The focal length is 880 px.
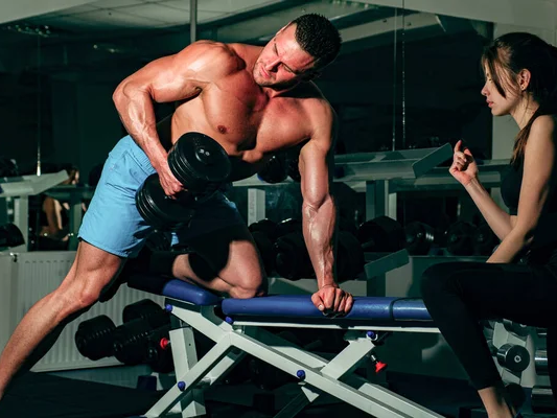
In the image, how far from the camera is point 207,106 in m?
2.74

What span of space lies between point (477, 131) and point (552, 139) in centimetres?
321

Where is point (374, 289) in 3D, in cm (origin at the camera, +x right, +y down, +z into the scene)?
(38, 32, 345)

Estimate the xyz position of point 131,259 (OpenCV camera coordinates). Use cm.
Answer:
(-51, 17, 302)

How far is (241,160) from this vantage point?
279 cm

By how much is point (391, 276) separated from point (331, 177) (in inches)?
67.7

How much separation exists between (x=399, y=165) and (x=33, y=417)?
1.77 meters

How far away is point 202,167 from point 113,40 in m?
3.74

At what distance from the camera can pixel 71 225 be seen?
570cm

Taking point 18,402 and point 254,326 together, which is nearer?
point 254,326

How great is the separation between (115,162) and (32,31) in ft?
11.2

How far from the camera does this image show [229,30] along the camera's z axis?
528 centimetres

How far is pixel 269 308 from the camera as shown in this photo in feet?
8.47

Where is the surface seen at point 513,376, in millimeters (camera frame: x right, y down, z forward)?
(706, 504, 2630)

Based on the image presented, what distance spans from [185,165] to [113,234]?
432mm

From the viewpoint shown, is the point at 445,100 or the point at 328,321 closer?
the point at 328,321

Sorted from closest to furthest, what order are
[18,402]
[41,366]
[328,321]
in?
[328,321] < [18,402] < [41,366]

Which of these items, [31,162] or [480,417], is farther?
[31,162]

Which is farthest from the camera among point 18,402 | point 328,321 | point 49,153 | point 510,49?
point 49,153

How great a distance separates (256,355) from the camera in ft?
8.70

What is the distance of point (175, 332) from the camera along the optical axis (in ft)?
9.54

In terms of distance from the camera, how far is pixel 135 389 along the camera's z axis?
376 cm

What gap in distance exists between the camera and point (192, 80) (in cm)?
274
